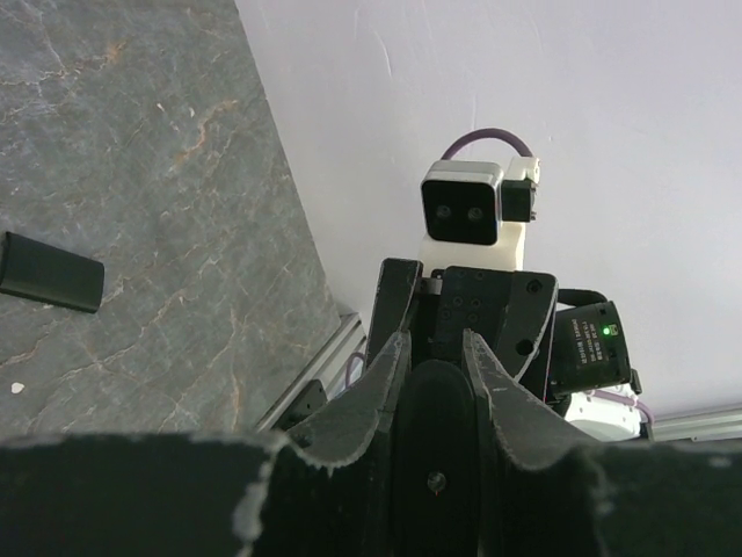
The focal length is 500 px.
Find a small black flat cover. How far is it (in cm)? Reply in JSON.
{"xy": [49, 272], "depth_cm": 32.6}
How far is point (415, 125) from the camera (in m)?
0.728
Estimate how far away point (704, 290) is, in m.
0.758
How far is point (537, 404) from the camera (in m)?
0.094
